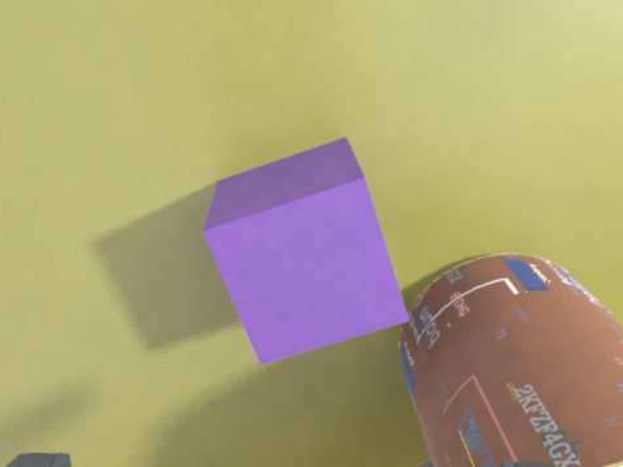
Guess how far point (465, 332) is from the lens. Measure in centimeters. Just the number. 19.3
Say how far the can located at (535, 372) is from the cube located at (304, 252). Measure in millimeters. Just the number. 68
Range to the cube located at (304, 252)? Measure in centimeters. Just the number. 17.4
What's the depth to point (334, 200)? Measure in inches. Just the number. 6.6
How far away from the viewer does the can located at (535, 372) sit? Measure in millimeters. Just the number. 164
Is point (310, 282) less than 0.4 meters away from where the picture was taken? yes
